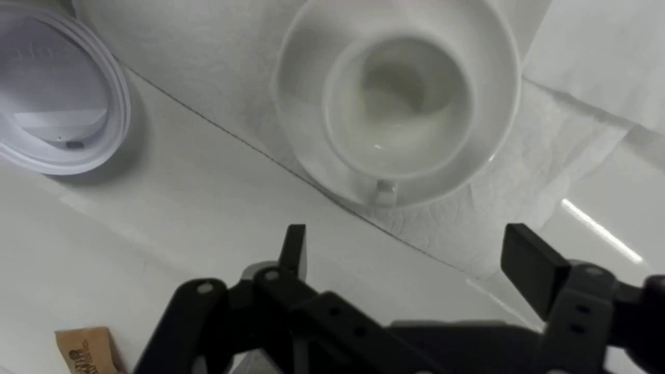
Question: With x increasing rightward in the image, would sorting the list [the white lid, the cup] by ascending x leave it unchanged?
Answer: Yes.

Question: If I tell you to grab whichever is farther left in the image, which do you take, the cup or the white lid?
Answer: The white lid.

